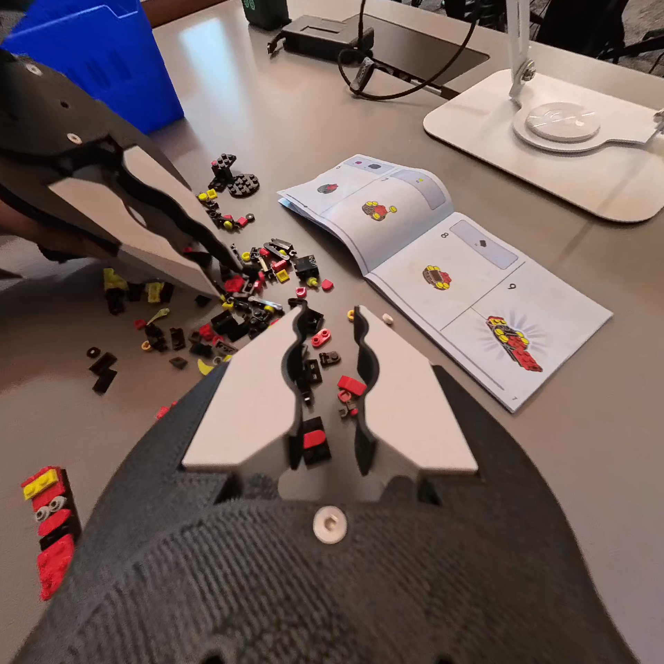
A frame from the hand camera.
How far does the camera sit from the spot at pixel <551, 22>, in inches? The spot at pixel <551, 22> sits about 51.9 in away.
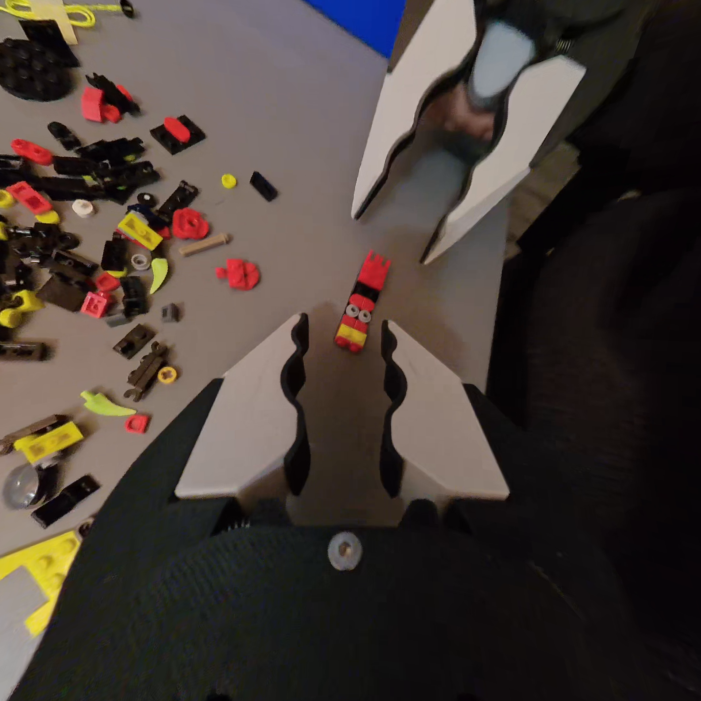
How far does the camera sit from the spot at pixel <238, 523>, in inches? The spot at pixel <238, 523> sits about 2.5 in away.
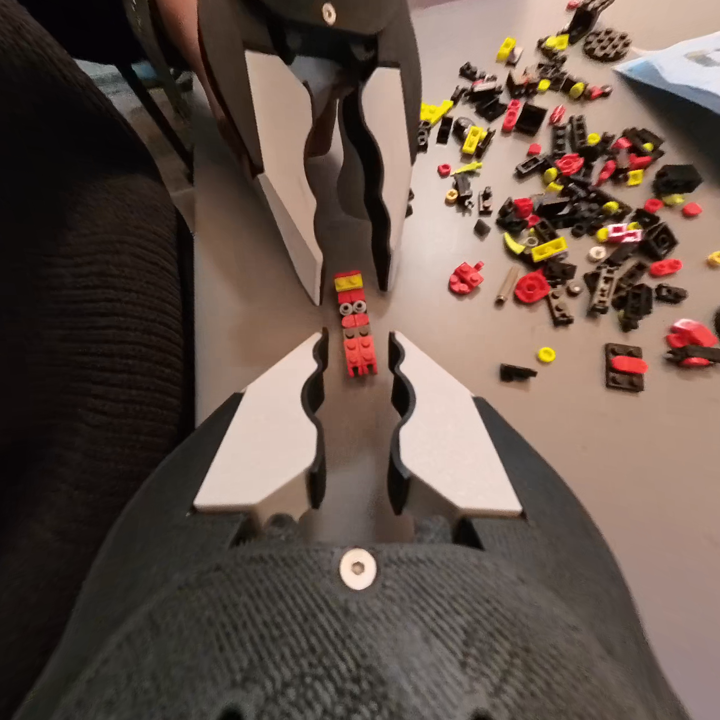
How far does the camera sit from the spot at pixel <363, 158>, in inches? The spot at pixel <363, 158> sits about 6.2 in away.
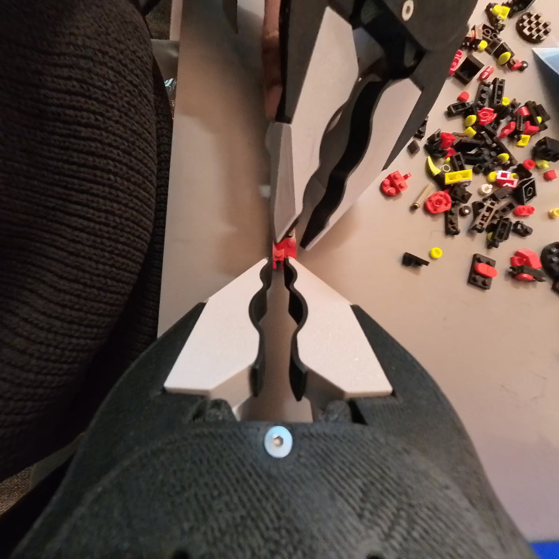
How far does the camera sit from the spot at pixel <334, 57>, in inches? The spot at pixel <334, 57> sits about 3.9 in away.
